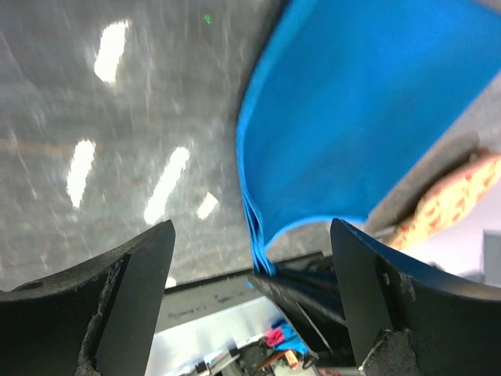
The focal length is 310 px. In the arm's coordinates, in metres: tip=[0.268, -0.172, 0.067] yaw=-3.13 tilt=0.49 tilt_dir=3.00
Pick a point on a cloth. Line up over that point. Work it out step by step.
Cloth: pixel (358, 84)
Spot straight below the gripper: (202, 144)
Error right in the picture ~ 0.112 m
Error up in the picture ~ 0.006 m
Picture right, in the arm's axes = (cos(yaw), sin(yaw)) = (cos(-3.13), sin(-3.13)) = (-1.000, -0.012)
Picture up, in the arm's axes = (-sin(yaw), cos(yaw)) = (0.012, -1.000)
Move = error right * picture right + error up * picture up = 0.112 * (-1.000, -0.012) + 0.006 * (0.012, -1.000) = (-0.112, -0.007) m
New position = tip + move = (0.268, -0.172) + (-0.112, -0.007) = (0.156, -0.179) m
Distance to move = sqrt((-0.112)**2 + (-0.007)**2) = 0.112 m
Already lined up (within 0.02 m)? 0.112 >= 0.02, so no
